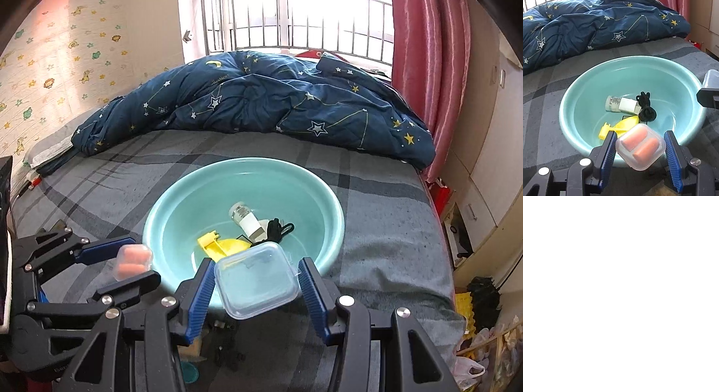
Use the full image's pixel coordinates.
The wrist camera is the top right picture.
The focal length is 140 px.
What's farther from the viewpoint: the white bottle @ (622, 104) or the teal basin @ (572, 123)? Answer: the white bottle
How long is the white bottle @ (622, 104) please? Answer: Best guess, 8.5 cm.
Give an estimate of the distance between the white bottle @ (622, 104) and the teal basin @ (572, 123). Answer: It comes to 12.6 cm.
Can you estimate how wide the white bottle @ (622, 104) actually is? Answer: Best guess: 3.5 cm.
